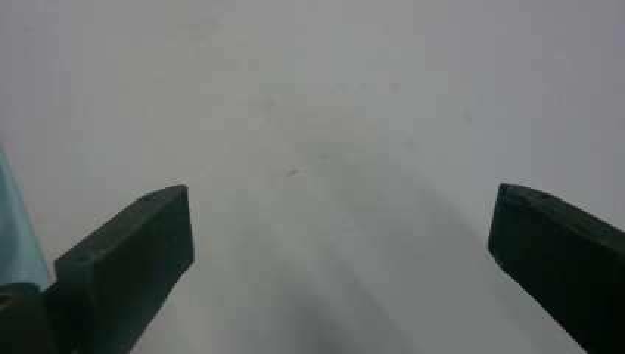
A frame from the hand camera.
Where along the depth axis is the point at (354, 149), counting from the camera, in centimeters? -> Around 18.3 centimeters.
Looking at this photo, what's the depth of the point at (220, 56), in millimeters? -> Around 219 millimeters.
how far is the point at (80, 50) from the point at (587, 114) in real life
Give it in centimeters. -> Around 33.7 centimeters.
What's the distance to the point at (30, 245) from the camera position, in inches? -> Around 6.0 inches.
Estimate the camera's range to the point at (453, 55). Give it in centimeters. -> Around 22.4 centimeters.
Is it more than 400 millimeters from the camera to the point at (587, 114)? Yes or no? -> No.
